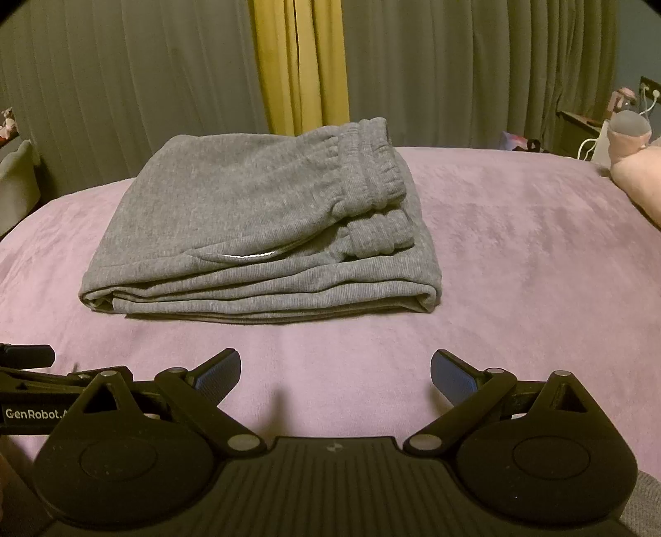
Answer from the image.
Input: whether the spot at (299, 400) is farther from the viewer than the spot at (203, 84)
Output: Nope
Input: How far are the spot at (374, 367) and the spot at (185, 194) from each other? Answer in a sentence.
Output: The Euclidean distance from the spot at (374, 367) to the spot at (185, 194) measures 22.5 cm.
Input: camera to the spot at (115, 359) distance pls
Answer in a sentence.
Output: The camera is separated from the spot at (115, 359) by 18.5 cm.
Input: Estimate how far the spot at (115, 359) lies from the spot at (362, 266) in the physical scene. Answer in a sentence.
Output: The spot at (362, 266) and the spot at (115, 359) sit about 20.0 cm from each other.
